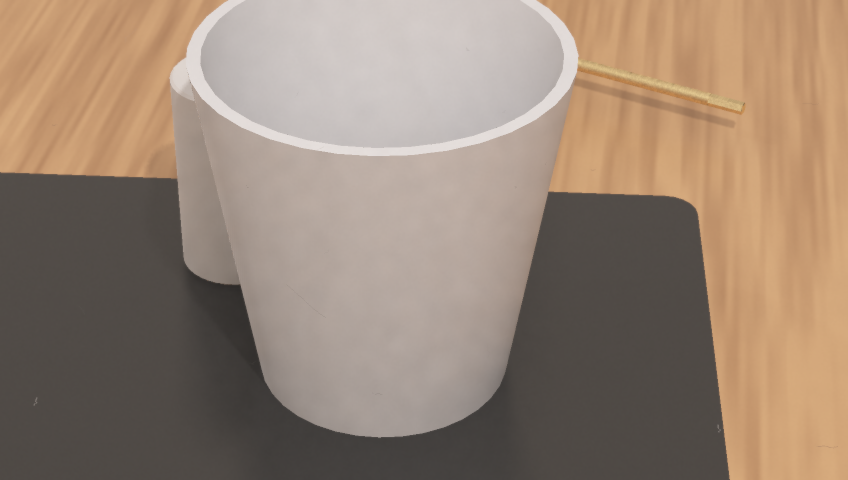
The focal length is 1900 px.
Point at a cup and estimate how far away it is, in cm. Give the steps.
Location: (382, 233)
Opposite edges: (224, 218), (541, 218)
Apparent size = 541 - 224 = 317 px
Physical size ≈ 6.8 cm
Depth = focal length × physical size / apparent size = 1900 × 6.8 / 317 = 40.8 cm
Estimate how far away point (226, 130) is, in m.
0.38
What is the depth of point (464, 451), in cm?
42.2
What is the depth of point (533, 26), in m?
0.42
